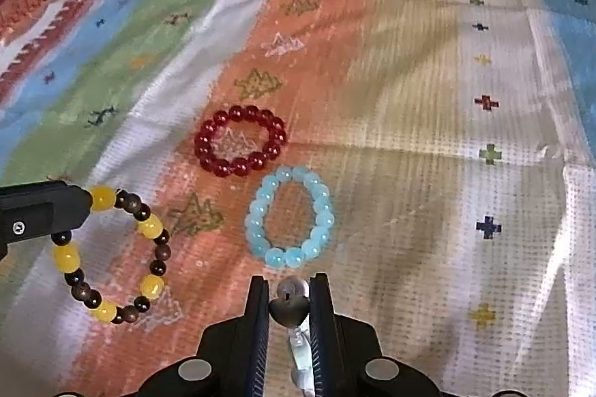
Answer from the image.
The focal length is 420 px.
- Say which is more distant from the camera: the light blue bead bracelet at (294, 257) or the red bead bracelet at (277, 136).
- The red bead bracelet
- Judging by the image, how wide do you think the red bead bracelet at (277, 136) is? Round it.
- 7 cm
